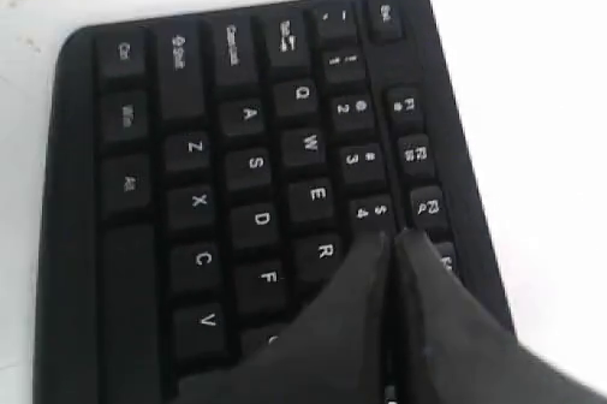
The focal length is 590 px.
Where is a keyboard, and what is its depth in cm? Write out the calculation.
Pixel: (228, 144)
Edge pixels: (40, 254), (465, 145)
Size in pixels = √((465 - 40)² + (254 - 145)²) = 439 px
Real size ≈ 14.5 cm
Depth = focal length × real size / size in pixels = 590 × 14.5 / 439 = 19.5 cm
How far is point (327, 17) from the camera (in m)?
0.224
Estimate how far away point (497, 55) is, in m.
0.249
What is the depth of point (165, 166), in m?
0.198
